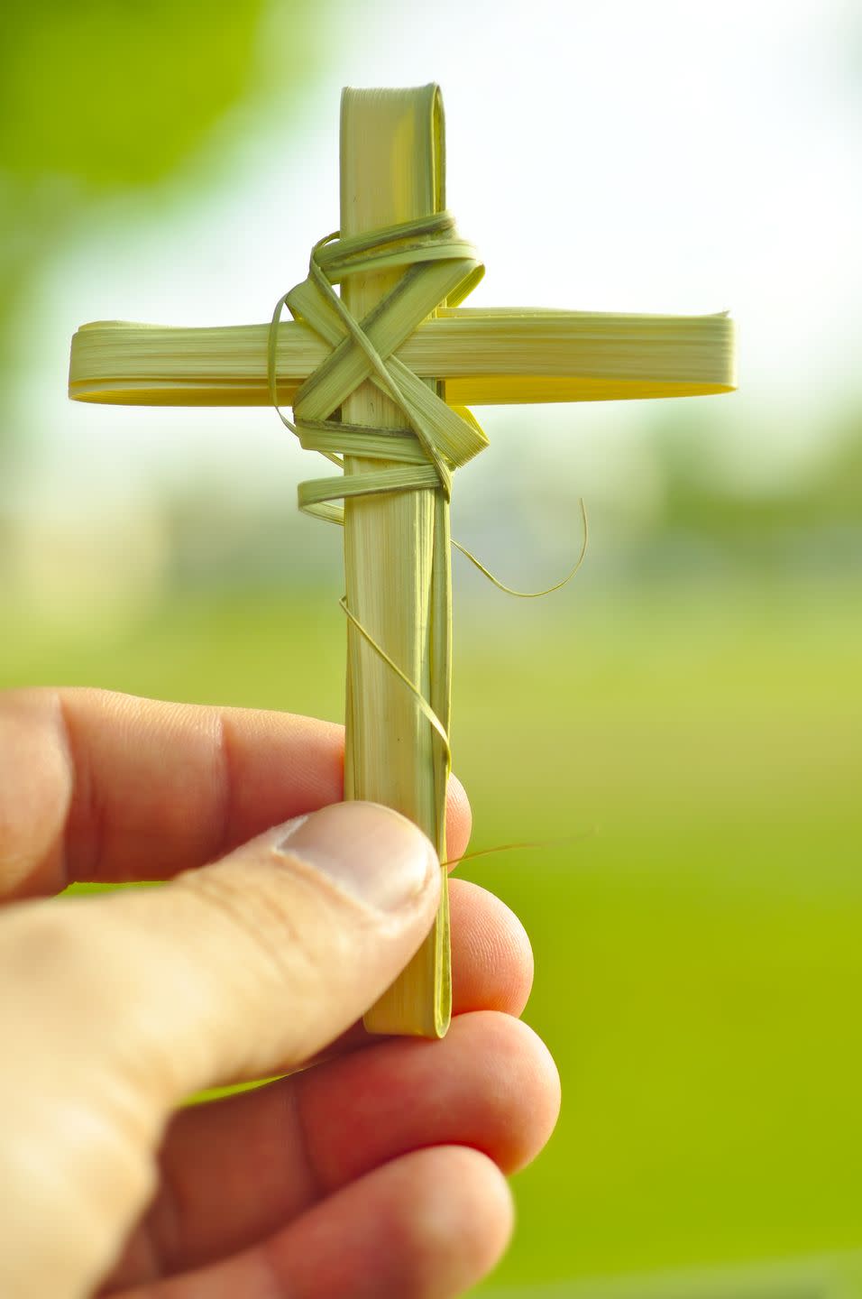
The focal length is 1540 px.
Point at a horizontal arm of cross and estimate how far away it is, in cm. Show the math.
Position in the image: (433, 350)
Edges: (69, 371), (734, 350)
Size in pixels = √((734 − 69)² + (371 − 350)²) = 665 px
True size ≈ 7.0 cm
Depth = focal length × true size ÷ size in pixels = 1540 × 7.0 ÷ 665 = 16.2 cm
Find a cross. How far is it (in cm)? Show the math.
Position in the image: (400, 437)
Edges: (393, 92), (407, 1027)
Size in pixels = √((407 − 393)² + (1027 − 92)²) = 935 px
True size ≈ 9.8 cm
Depth = focal length × true size ÷ size in pixels = 1540 × 9.8 ÷ 935 = 16.1 cm
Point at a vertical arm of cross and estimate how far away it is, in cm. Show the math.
Position in the image: (393, 547)
Edges: (380, 92), (413, 1027)
Size in pixels = √((413 − 380)² + (1027 − 92)²) = 936 px
True size ≈ 9.8 cm
Depth = focal length × true size ÷ size in pixels = 1540 × 9.8 ÷ 936 = 16.1 cm
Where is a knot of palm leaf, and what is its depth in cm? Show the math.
Position in the image: (380, 363)
Edges: (340, 521), (395, 225)
Size in pixels = √((395 − 340)² + (521 − 225)²) = 301 px
True size ≈ 3.1 cm
Depth = focal length × true size ÷ size in pixels = 1540 × 3.1 ÷ 301 = 15.9 cm
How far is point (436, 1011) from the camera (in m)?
0.16
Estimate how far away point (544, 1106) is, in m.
0.17
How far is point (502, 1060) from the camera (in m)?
0.17
